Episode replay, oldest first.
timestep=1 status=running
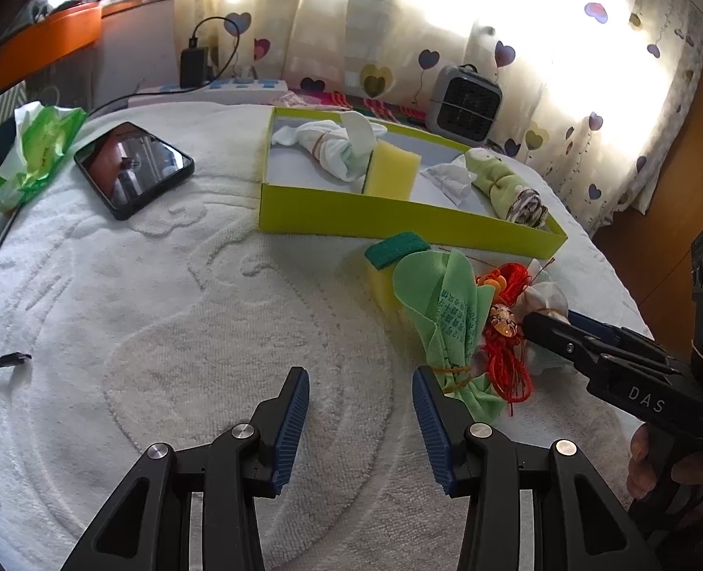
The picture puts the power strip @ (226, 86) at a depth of 34.5 centimeters.
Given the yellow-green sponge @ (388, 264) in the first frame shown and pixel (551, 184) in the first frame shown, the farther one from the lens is pixel (551, 184) in the first frame shown.
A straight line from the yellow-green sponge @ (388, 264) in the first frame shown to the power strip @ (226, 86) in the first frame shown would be 41.5 centimeters long.
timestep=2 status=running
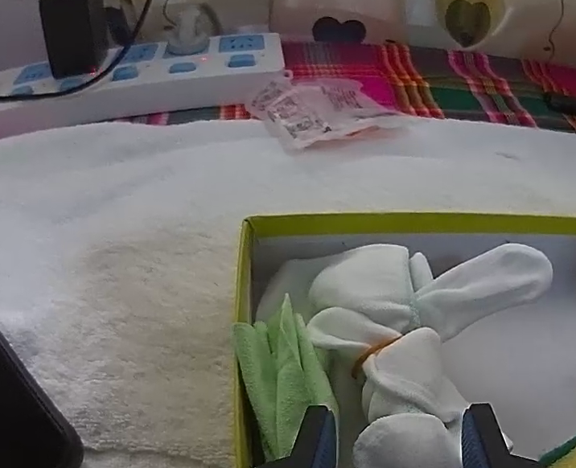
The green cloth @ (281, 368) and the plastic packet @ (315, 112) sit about 19.3 centimeters from each other.
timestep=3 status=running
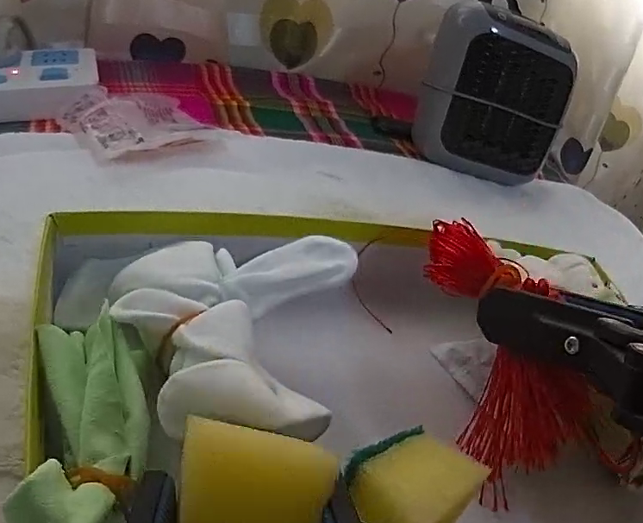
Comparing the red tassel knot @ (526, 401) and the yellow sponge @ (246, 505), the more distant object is the red tassel knot.
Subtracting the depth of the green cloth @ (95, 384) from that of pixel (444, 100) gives 24.3 centimeters.
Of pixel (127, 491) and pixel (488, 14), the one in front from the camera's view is pixel (127, 491).
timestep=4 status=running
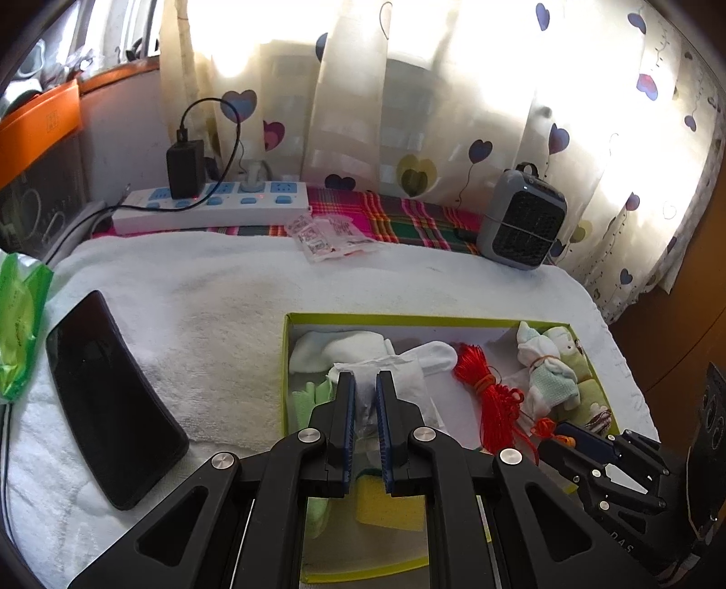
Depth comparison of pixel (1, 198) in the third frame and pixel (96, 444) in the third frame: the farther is pixel (1, 198) in the third frame.
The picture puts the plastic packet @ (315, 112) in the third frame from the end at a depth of 29.4 centimeters.
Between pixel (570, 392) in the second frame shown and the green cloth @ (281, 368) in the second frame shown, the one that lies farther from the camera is pixel (570, 392) in the second frame shown.
